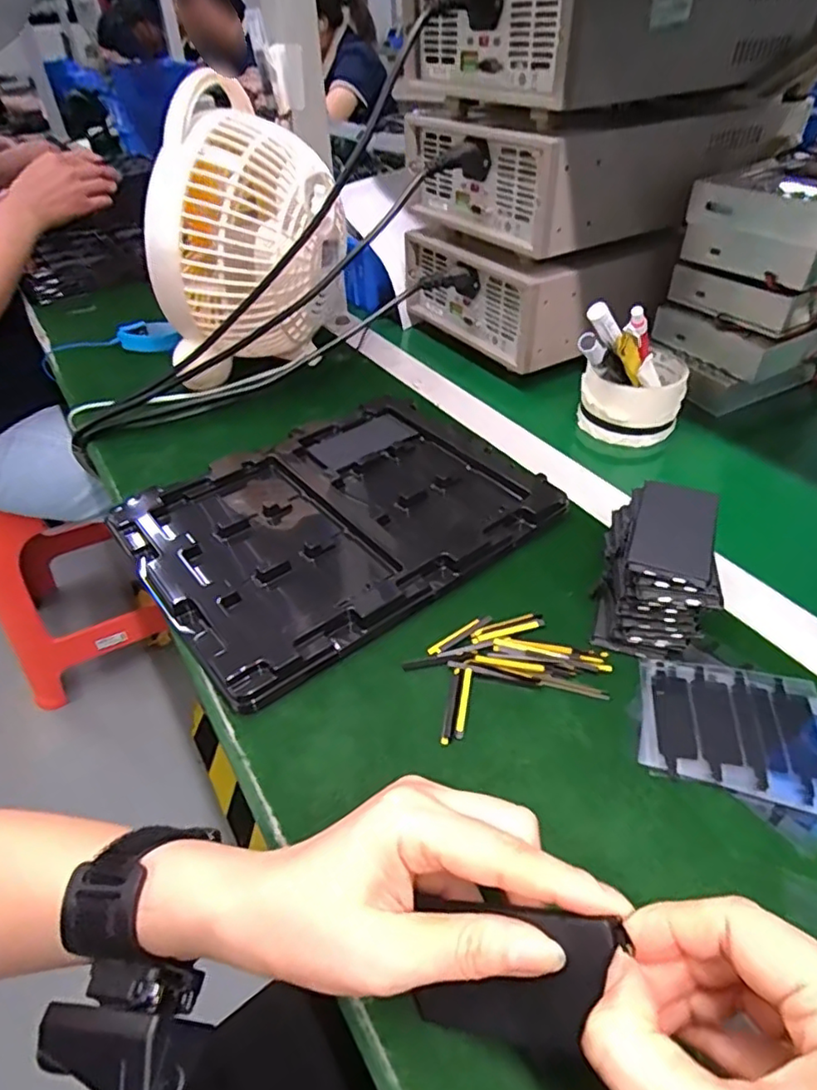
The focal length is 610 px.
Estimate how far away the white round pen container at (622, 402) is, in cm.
54.0
